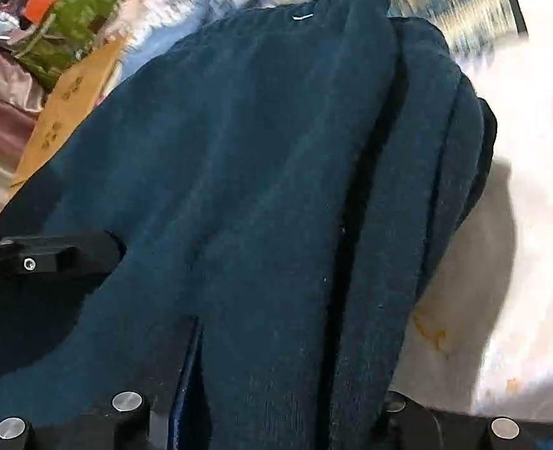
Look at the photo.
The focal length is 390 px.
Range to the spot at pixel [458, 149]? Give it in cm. Somewhere near 9.8 centimetres.
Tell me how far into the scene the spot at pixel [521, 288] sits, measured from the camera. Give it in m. About 0.130 metres.
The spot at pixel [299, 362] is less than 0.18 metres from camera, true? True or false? True
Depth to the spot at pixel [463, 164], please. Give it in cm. Somewhere near 9.8 centimetres.
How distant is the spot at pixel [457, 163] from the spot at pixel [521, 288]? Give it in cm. Best guess: 7.0 centimetres.
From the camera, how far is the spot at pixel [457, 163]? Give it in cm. The spot at pixel [457, 163] sits about 9.8 centimetres away.
